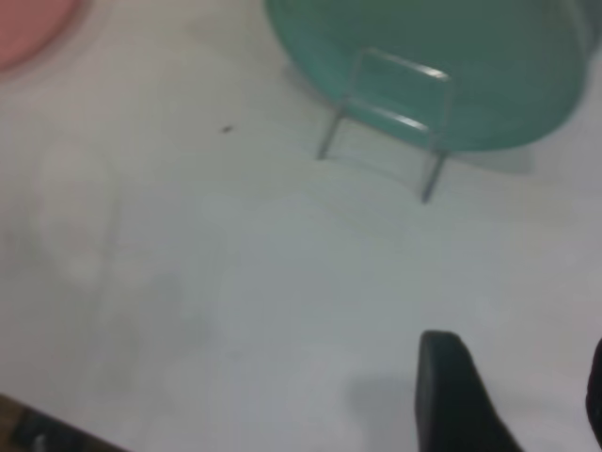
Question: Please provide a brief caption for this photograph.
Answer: Green dish by a wire rack on a white surface

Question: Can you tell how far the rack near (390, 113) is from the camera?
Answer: Roughly 43 centimeters.

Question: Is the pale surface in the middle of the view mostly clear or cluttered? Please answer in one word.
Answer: Clear

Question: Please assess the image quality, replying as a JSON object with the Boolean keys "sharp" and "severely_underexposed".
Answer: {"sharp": false, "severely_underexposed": false}

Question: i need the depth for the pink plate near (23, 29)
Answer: It's 48 centimeters away.

